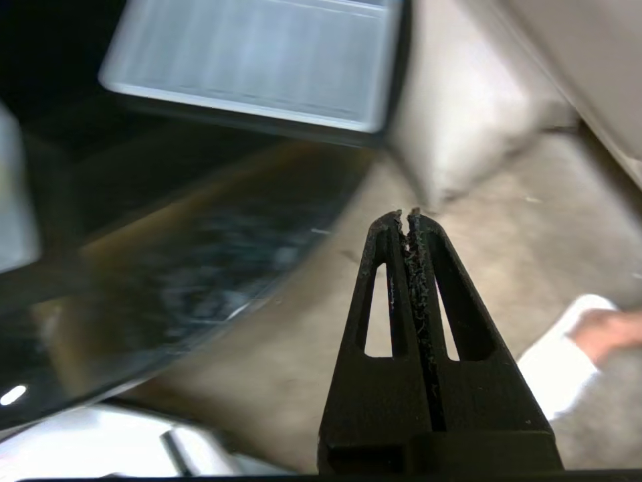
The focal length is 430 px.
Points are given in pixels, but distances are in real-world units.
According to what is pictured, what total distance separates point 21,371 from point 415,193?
2.213 ft

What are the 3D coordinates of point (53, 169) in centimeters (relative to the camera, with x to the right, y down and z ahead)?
(-25.2, -6.7, 43.2)

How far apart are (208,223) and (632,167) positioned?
2.554 feet

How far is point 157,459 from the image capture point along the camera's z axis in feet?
1.682

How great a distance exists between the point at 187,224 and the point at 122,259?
0.063 meters

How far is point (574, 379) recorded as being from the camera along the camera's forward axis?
73.4 cm

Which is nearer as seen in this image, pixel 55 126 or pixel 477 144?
pixel 55 126

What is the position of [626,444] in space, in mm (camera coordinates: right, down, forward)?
(549, 367, 717)

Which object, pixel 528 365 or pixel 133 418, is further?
pixel 528 365

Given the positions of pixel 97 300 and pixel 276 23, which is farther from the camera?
pixel 276 23

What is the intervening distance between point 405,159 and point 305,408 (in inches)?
20.07

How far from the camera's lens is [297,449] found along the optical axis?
0.733 metres

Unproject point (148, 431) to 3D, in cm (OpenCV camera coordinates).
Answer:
(-19.9, 22.1, 52.1)

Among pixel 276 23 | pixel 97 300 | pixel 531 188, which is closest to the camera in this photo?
pixel 97 300

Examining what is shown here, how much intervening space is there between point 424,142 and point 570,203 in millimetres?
330

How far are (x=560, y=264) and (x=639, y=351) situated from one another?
0.219m

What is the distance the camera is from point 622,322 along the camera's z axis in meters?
0.723

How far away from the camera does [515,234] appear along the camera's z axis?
822 millimetres

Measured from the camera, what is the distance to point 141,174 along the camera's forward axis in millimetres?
430

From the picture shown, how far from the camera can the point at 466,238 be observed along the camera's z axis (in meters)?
0.824

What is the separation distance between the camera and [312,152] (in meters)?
0.433

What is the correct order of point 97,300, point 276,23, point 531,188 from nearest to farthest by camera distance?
point 97,300 → point 276,23 → point 531,188

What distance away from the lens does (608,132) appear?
0.756 metres
